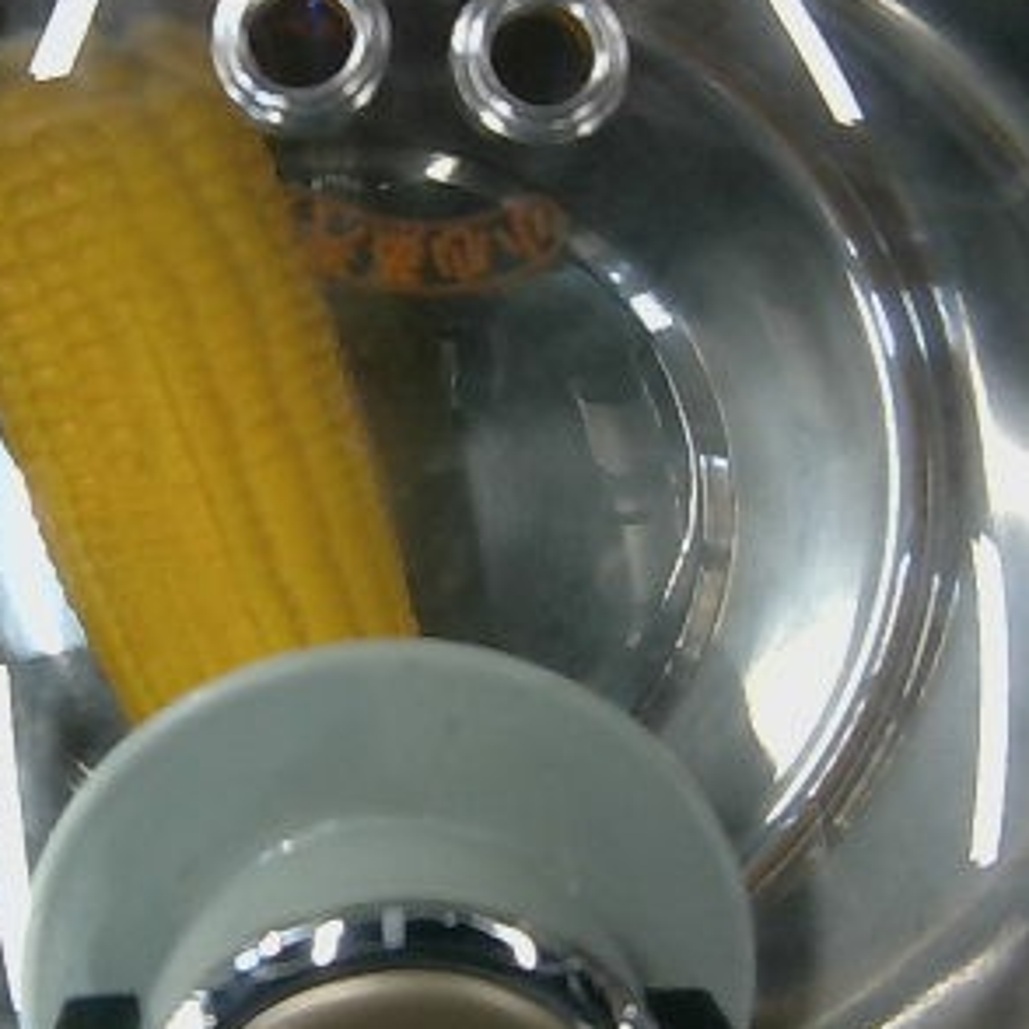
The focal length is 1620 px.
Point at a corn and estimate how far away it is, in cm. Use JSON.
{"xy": [134, 306], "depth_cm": 21.2}
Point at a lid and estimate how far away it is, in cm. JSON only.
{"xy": [852, 334], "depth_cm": 24.9}
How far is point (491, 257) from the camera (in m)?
0.265
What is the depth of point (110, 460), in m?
0.220
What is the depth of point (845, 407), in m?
0.258
